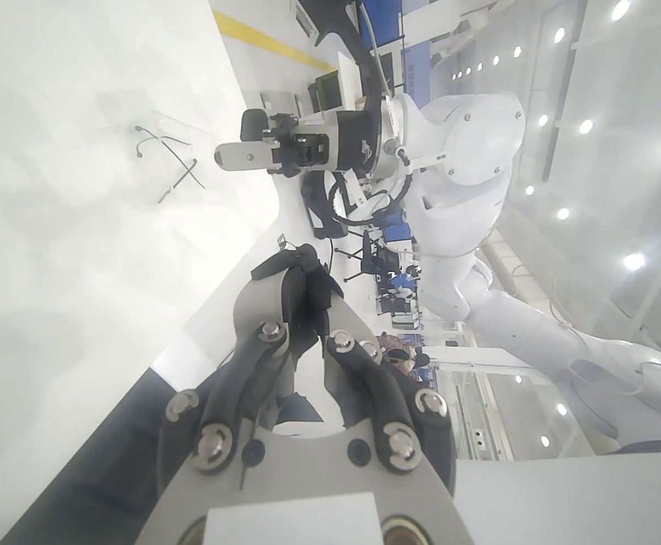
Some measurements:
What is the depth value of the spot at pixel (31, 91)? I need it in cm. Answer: 18.4cm
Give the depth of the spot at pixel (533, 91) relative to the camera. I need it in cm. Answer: 506.5cm
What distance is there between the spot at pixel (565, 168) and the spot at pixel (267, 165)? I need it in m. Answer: 6.291m
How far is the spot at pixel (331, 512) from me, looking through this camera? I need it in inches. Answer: 1.9in
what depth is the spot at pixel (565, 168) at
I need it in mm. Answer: 4671mm
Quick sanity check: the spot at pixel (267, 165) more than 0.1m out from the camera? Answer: yes
